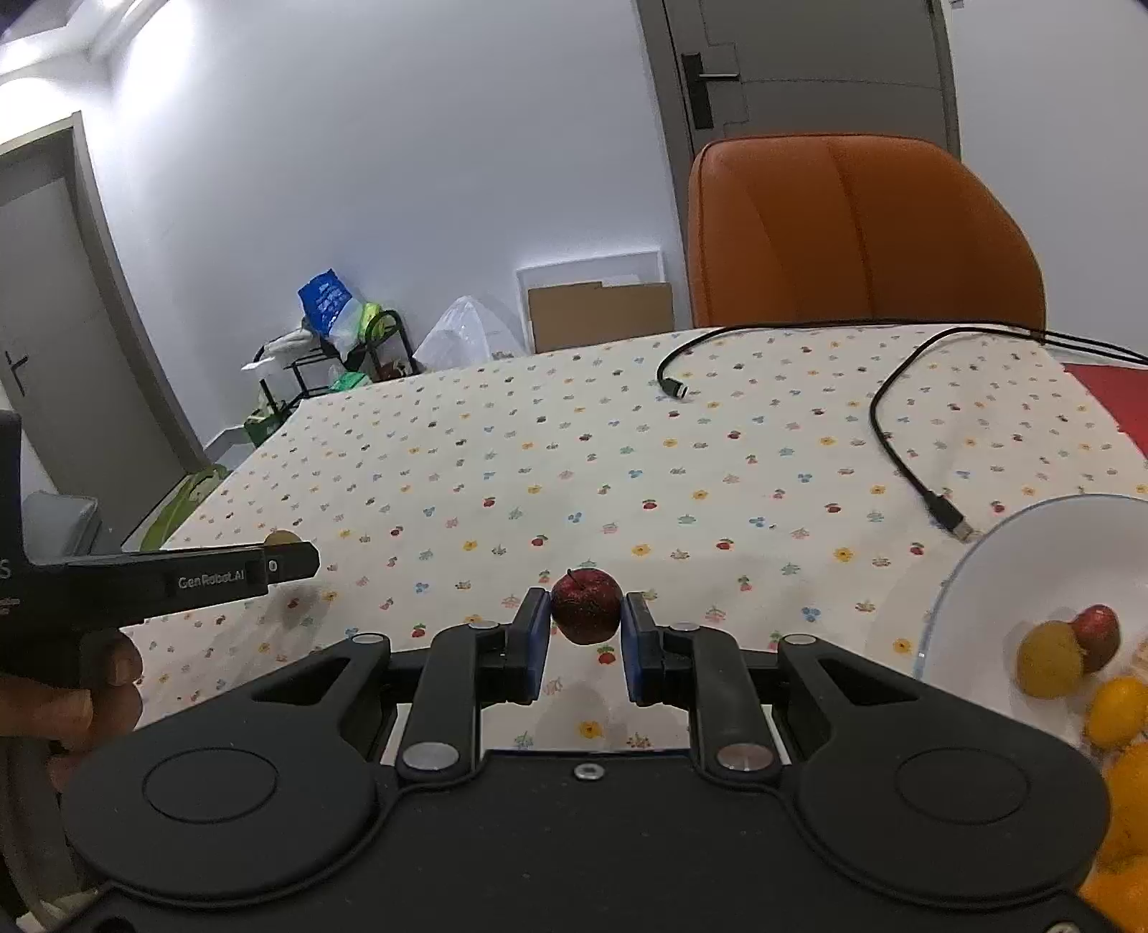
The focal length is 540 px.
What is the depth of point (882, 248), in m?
0.498
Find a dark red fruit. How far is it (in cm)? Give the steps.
Location: (587, 597)
Edge pixels: (586, 568), (586, 644)
Apparent size = 644 - 568 = 76 px
Actual size ≈ 2.0 cm
Depth = focal length · actual size / apparent size = 540 · 2.0 / 76 = 14.2 cm
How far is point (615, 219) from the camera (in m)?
1.455
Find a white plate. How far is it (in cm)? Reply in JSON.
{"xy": [1014, 575], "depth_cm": 14.3}
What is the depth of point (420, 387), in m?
0.451
